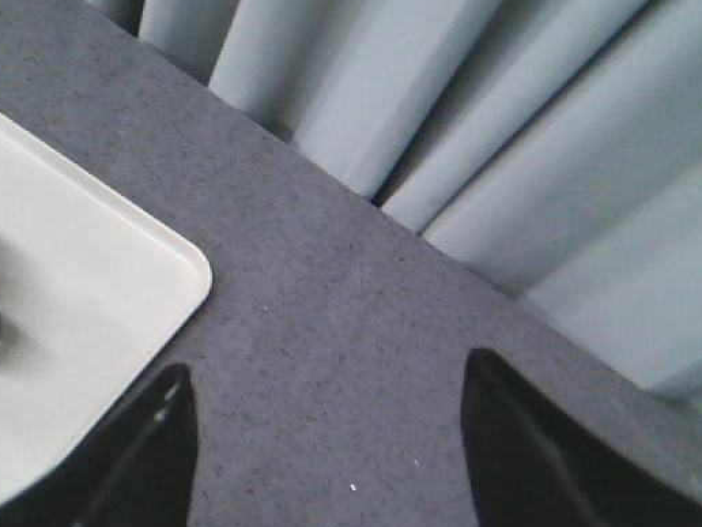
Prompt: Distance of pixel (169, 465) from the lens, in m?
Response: 0.094 metres.

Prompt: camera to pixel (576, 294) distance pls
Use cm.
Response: 58.9 centimetres.

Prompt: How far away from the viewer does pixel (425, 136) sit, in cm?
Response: 55.1 centimetres.

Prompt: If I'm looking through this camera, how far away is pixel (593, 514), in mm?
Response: 70 millimetres.

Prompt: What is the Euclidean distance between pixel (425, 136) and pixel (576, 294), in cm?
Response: 18.9 centimetres.

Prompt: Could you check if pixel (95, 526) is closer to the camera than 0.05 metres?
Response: No.

